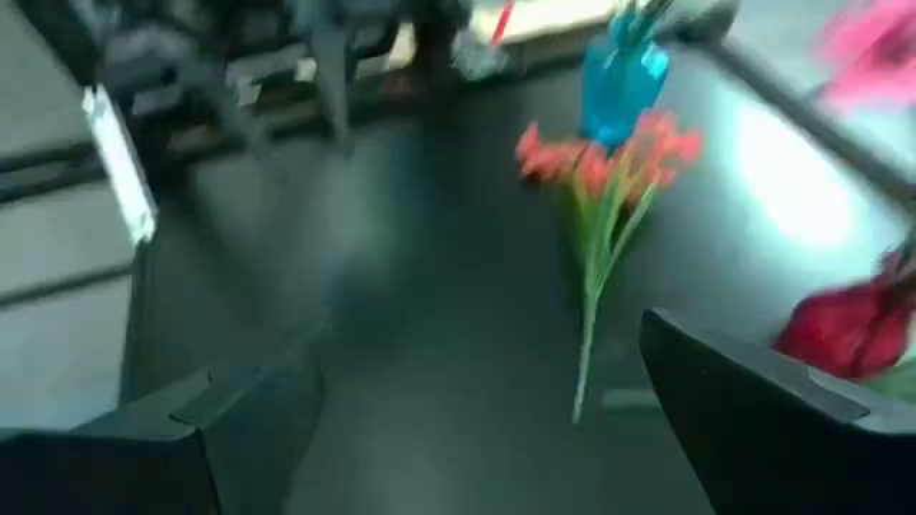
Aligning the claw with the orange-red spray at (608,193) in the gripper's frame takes 13.8 cm to the right and 4.9 cm down.
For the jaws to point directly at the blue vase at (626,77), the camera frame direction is up.
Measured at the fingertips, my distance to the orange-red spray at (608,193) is 37.4 cm.
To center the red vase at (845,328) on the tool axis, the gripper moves 27.5 cm to the right and 11.4 cm down.
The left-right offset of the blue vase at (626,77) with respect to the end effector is 16.2 cm to the right.
